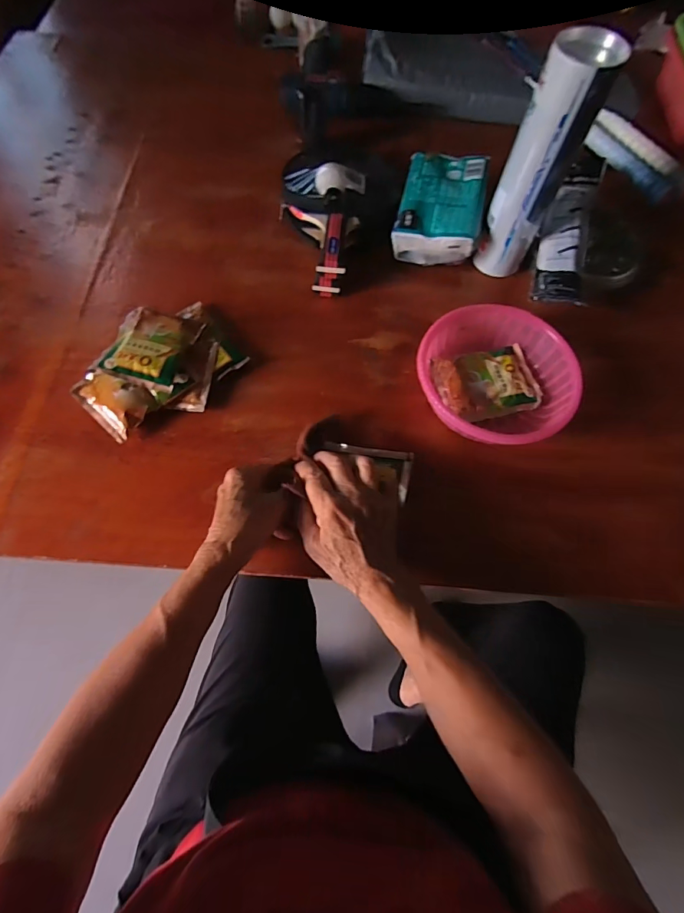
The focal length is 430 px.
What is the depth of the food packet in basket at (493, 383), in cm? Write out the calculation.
Edges: (438, 395), (532, 372)
Physical size ≈ 11.1 cm
Size in pixels = √((532 − 438)² + (395 − 372)²) = 97 px
Distance = focal length × physical size ÷ size in pixels = 430 × 11.1 ÷ 97 = 49.2 cm
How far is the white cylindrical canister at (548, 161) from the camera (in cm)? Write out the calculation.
Edges: (602, 28), (475, 268)
Physical size ≈ 29.8 cm
Size in pixels = √((602 − 475)² + (268 − 28)²) = 272 px
Distance = focal length × physical size ÷ size in pixels = 430 × 29.8 ÷ 272 = 47.1 cm
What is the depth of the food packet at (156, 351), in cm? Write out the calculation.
Edges: (102, 354), (176, 381)
Physical size ≈ 8.7 cm
Size in pixels = √((176 − 102)² + (381 − 354)²) = 79 px
Distance = focal length × physical size ÷ size in pixels = 430 × 8.7 ÷ 79 = 47.4 cm
